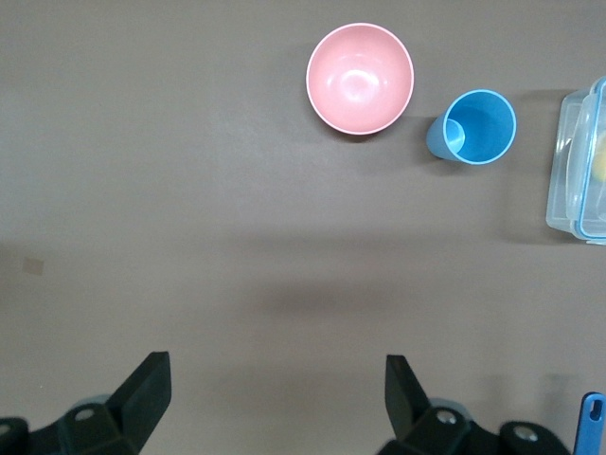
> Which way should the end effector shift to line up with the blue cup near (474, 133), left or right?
It's right for the blue cup near (474, 133).
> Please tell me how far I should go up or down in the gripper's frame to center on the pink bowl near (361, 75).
It's 228 millimetres up.
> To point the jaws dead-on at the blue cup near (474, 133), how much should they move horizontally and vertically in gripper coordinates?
It's 243 millimetres right and 150 millimetres up in the gripper's frame.
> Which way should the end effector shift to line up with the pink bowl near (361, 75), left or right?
It's right for the pink bowl near (361, 75).
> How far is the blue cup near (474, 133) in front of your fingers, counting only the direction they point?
Roughly 346 millimetres.
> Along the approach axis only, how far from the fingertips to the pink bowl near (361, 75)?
361 millimetres forward.
